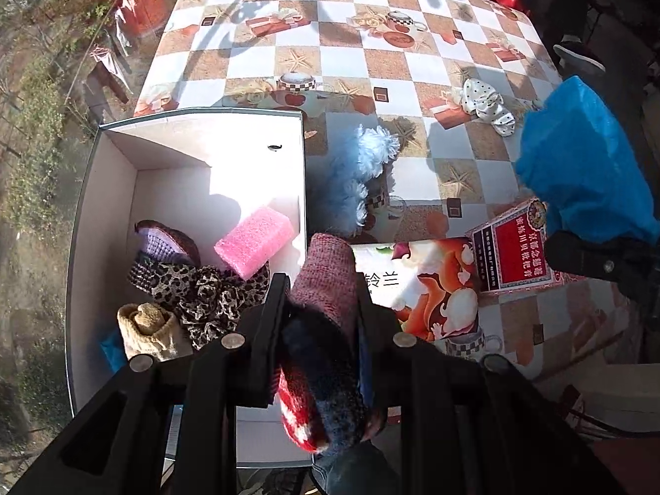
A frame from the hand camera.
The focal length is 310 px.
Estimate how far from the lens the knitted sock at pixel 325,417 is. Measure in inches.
2.8 in
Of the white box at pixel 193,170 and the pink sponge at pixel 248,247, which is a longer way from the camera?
The white box
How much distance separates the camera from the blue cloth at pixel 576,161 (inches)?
2.9 in
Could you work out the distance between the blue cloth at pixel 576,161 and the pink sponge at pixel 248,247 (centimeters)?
25.0 cm
